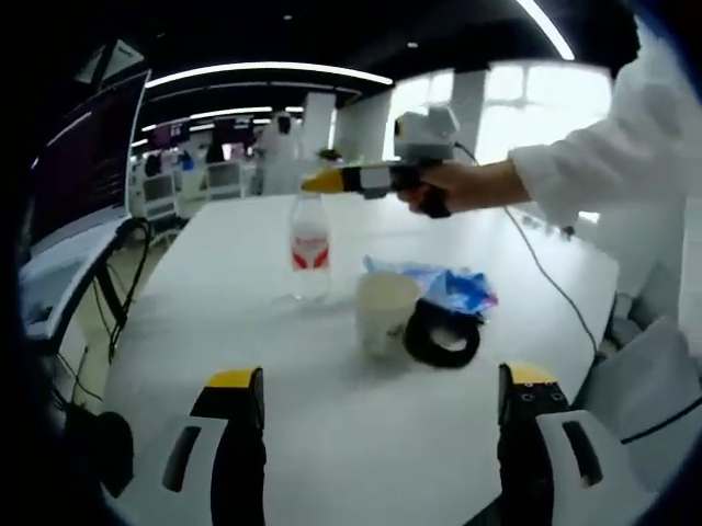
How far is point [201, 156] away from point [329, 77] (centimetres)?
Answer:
~335.8 centimetres
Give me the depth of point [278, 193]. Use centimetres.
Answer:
Somewhere near 128.6 centimetres.
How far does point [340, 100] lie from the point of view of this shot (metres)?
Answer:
Approximately 4.970 metres.
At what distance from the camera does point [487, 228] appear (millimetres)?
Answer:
I'd estimate 874 millimetres.
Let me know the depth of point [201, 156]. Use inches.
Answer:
Around 147.9 inches.
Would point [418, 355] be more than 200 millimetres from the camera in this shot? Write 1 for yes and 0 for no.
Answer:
1
